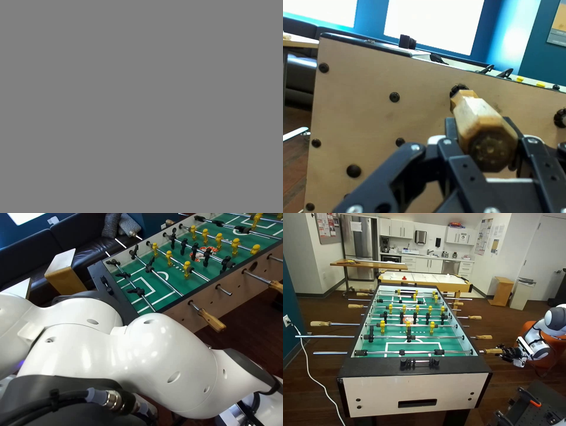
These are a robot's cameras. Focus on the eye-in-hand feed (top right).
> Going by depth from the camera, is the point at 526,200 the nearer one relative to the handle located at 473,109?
yes
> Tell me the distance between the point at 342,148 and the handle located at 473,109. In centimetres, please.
about 25.2 centimetres
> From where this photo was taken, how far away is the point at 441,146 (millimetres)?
about 121 millimetres
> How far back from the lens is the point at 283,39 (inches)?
about 43.0 inches
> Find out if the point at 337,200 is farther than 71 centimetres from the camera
no
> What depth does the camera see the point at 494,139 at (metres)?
about 0.119 metres
